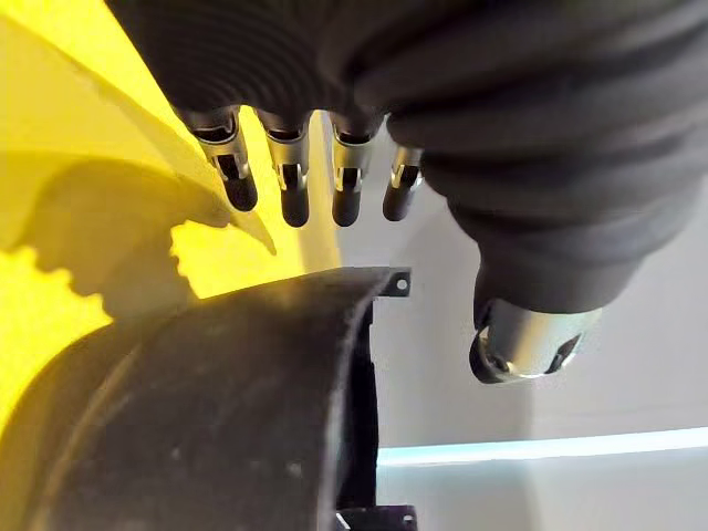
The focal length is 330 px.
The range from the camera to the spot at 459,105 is 56 millimeters.
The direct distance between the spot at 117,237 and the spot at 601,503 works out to 848 millimeters.
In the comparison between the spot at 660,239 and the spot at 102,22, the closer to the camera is the spot at 660,239.
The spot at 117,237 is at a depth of 113 millimeters.
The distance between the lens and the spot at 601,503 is 609 millimeters.
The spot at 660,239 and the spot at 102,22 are 181 millimeters apart.
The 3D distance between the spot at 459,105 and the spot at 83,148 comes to 115 millimeters.
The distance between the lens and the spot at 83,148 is 104 millimeters.
